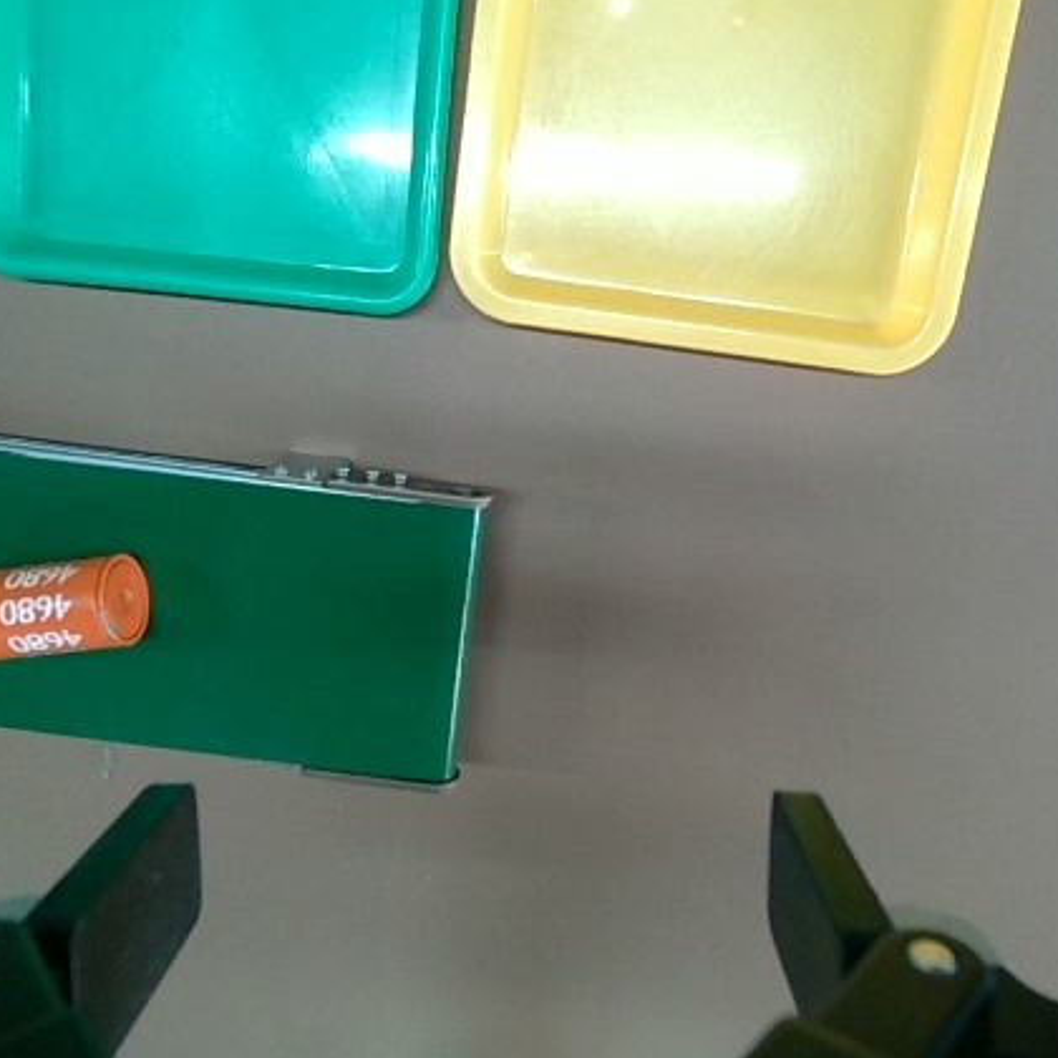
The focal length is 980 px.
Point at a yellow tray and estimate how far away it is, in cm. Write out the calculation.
Pixel: (744, 51)
Edge pixels: (472, 51), (995, 117)
Size in the image = √((995 − 472)² + (117 − 51)²) = 527 px
True size ≈ 26.5 cm
Depth = focal length × true size ÷ size in the image = 980 × 26.5 ÷ 527 = 49.3 cm
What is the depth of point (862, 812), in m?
0.585
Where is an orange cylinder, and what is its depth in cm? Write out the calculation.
Pixel: (44, 608)
Edge pixels: (41, 566), (51, 653)
Size in the image = √((51 − 41)² + (653 − 566)²) = 88 px
True size ≈ 4.3 cm
Depth = focal length × true size ÷ size in the image = 980 × 4.3 ÷ 88 = 47.9 cm
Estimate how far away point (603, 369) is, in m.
0.539
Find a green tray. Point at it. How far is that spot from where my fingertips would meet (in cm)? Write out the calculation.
Where the fingertips would meet: at (493, 815), depth ≈ 16.4 cm
Green tray: at (313, 595), depth ≈ 49.3 cm
Forward = object depth − fingertip depth = 49.3 − 16.4 = 32.9 cm
Right of the fingertips ≈ -11.3 cm
Down from the fingertips ≈ 0.9 cm
Distance = √(forward² + right² + down²) = √(32.9² + (-11.3)² + 0.9²) = 34.8 cm
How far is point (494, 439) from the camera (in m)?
0.547
